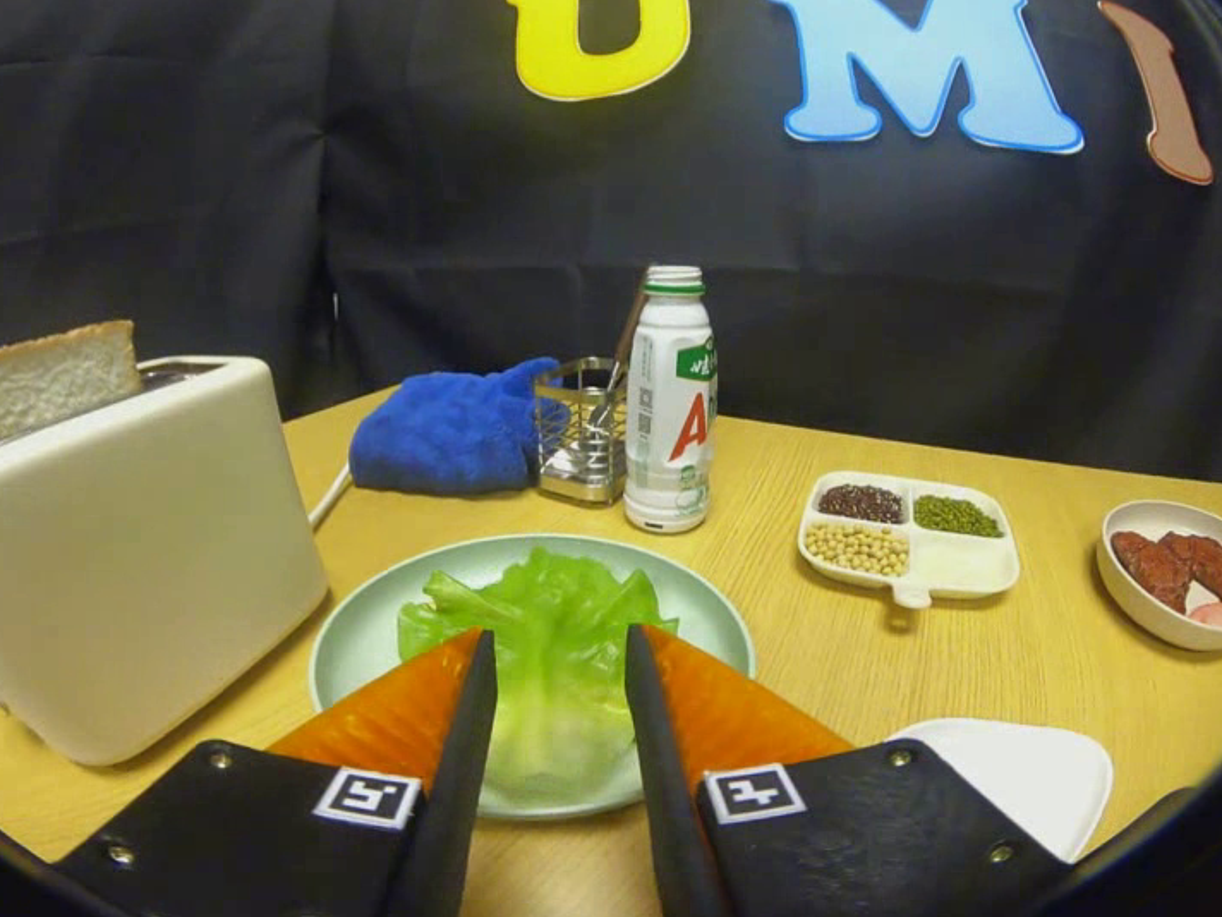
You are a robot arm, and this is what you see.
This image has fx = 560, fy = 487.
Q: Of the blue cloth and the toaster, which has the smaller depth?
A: The toaster.
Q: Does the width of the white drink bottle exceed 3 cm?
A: Yes.
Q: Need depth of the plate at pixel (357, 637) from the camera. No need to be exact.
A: About 25 cm.
